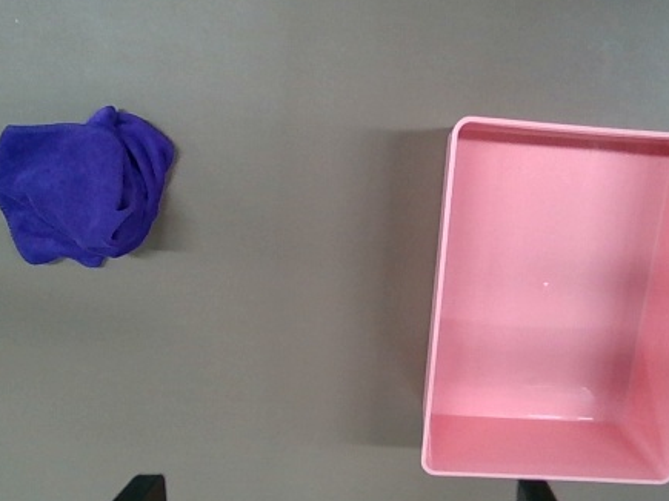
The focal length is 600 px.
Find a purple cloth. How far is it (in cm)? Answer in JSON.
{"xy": [77, 188], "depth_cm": 52.0}
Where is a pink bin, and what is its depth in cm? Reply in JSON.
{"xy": [586, 234], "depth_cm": 59.1}
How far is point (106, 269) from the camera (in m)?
0.595
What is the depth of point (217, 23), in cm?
53.8
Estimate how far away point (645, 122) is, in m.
0.568
